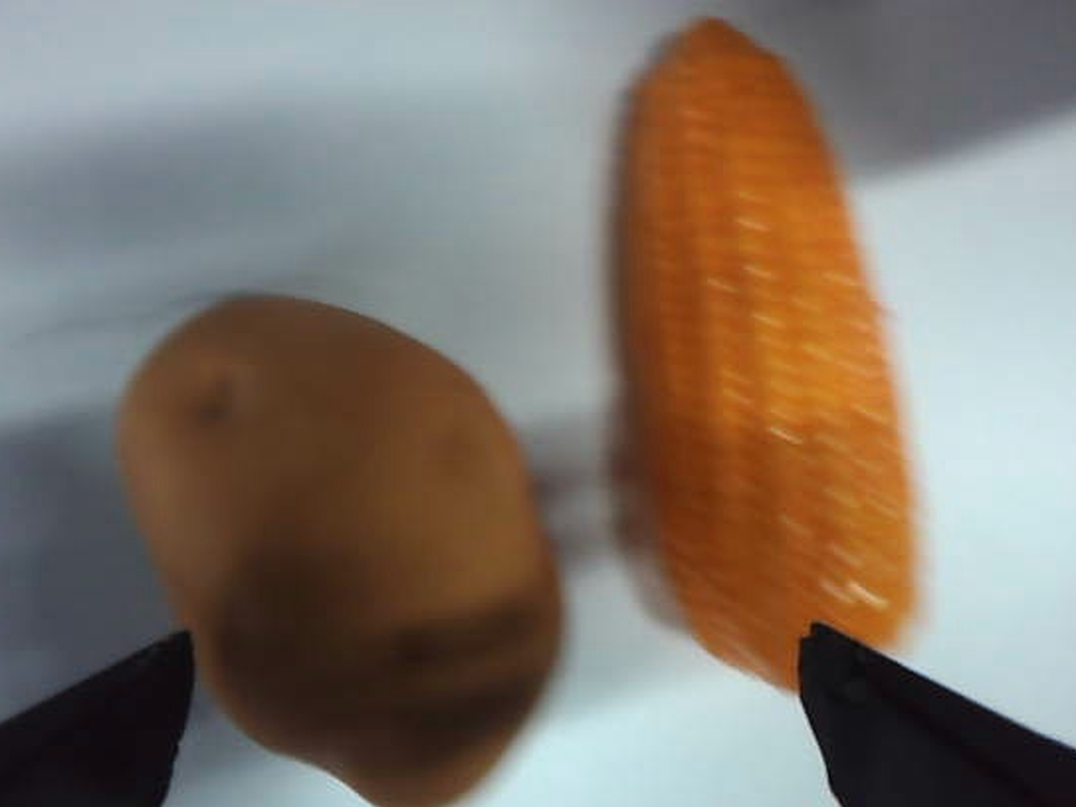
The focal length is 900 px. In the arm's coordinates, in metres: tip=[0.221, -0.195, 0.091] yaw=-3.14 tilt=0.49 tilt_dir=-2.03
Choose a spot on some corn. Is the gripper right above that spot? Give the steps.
Corn: at (765, 397)
Going straight down, the gripper lands at: (471, 643)
Gap right in the image: about 0.062 m
Gap up in the image: about 0.046 m
Image right, in the arm's axes = (cos(yaw), sin(yaw)) = (cos(-3.14), sin(-3.14)) = (-1.000, -0.002)
Image up, in the arm's axes = (-sin(yaw), cos(yaw)) = (0.002, -1.000)
Move = gap right * image right + gap up * image up = 0.062 * (-1.000, -0.002) + 0.046 * (0.002, -1.000) = (-0.062, -0.046) m
Goal = tip + move = (0.221, -0.195) + (-0.062, -0.046) = (0.159, -0.241) m
Distance to move = sqrt((-0.062)^2 + (-0.046)^2) = 0.077 m
Lined up (within 0.02 m)? 0.077 >= 0.02, so no
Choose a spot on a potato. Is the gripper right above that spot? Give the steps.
Potato: at (349, 546)
Going straight down, the gripper lands at: (471, 643)
Gap right in the image: about -0.021 m
Gap up in the image: about 0.017 m
Image right, in the arm's axes = (cos(yaw), sin(yaw)) = (cos(-3.14), sin(-3.14)) = (-1.000, -0.002)
Image up, in the arm's axes = (-sin(yaw), cos(yaw)) = (0.002, -1.000)
Move = gap right * image right + gap up * image up = -0.021 * (-1.000, -0.002) + 0.017 * (0.002, -1.000) = (0.021, -0.017) m
Goal = tip + move = (0.221, -0.195) + (0.021, -0.017) = (0.242, -0.212) m
Distance to move = sqrt(0.021^2 + (-0.017)^2) = 0.027 m
Lined up (within 0.02 m)? 0.027 >= 0.02, so no
